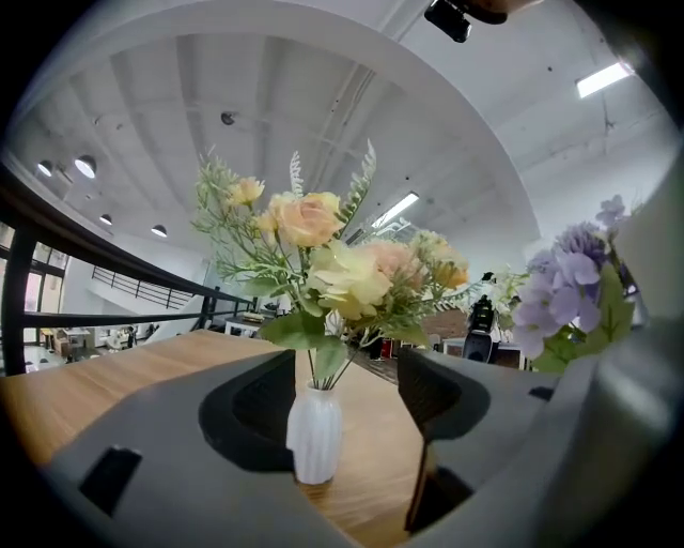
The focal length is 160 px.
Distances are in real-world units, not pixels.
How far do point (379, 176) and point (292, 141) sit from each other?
1.711 meters

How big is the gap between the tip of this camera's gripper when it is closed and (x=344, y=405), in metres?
0.342

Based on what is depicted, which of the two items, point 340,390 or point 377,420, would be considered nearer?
point 377,420

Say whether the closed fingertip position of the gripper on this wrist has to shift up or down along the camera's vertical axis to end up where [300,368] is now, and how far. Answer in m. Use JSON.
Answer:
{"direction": "down", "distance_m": 0.306}

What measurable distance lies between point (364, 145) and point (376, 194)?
3.713 feet

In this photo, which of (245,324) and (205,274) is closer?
(245,324)

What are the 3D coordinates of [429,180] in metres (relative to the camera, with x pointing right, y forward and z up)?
(1.546, 2.505, 1.705)

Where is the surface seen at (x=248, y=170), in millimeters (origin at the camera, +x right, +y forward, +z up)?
(-2127, 2918, 2292)

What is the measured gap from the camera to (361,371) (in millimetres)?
573

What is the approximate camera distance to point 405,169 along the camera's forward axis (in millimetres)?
2487

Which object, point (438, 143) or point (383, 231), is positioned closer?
point (438, 143)

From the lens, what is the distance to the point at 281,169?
292.2cm

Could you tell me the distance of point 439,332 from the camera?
322.3cm

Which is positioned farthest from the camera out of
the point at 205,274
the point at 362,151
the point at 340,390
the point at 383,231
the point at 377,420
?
the point at 205,274

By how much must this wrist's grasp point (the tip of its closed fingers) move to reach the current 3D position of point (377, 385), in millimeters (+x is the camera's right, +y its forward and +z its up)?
(98, 334, -301)

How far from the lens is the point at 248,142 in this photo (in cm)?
224.3

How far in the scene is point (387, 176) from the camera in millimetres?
2710

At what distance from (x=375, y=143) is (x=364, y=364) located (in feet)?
13.892

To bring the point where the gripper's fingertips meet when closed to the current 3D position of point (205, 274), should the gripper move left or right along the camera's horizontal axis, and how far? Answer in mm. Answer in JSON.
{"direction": "left", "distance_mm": 5366}

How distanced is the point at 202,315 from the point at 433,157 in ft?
12.140

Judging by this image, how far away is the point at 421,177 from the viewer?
248.9 centimetres

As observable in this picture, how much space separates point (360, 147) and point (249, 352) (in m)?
3.034

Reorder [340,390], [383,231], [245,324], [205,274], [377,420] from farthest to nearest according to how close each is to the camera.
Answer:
[205,274] > [383,231] > [245,324] > [340,390] > [377,420]

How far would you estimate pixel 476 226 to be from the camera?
273.5 centimetres

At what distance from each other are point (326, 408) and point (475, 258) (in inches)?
145.03

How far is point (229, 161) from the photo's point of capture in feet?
8.577

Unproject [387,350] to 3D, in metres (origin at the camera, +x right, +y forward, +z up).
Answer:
(1.187, 4.116, -2.116)
